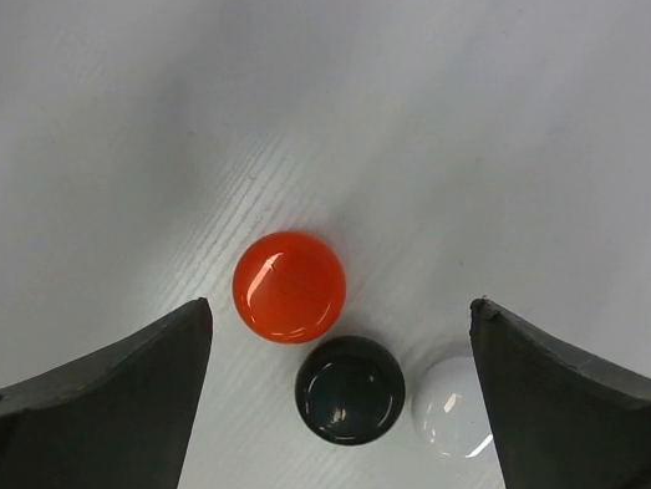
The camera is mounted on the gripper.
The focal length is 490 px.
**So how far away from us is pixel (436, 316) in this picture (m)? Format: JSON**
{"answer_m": 0.220}

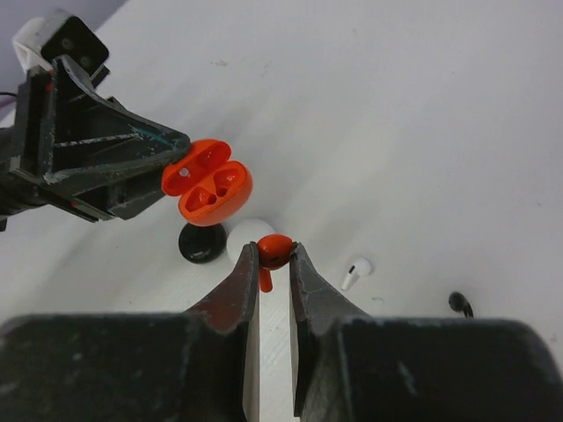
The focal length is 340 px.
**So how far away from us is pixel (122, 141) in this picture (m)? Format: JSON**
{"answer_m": 0.205}

